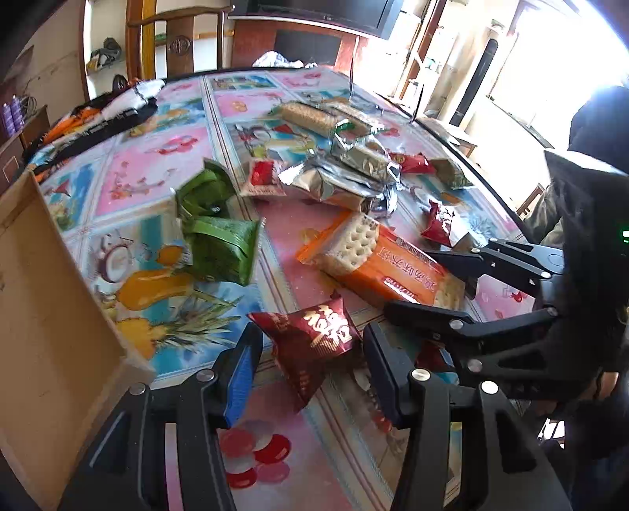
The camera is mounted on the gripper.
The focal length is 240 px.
Between the dark red snack packet located at (314, 334) and the round table located at (165, 165), which is further from where the shot was taken?
Options: the dark red snack packet | the round table
Answer: the round table
Say the depth of the surface at (365, 468).
Options: 9.8 centimetres | 6.4 centimetres | 4.1 centimetres
Answer: 9.8 centimetres
what is distance of the surface at (170, 370) to the camera
Options: 10.9 centimetres | 5.4 centimetres | 15.4 centimetres | 7.7 centimetres
Answer: 10.9 centimetres
What's the straight distance from the dark red snack packet located at (314, 334) over to the surface at (493, 381)?
Options: 8.5 centimetres | 17.8 centimetres
Answer: 8.5 centimetres
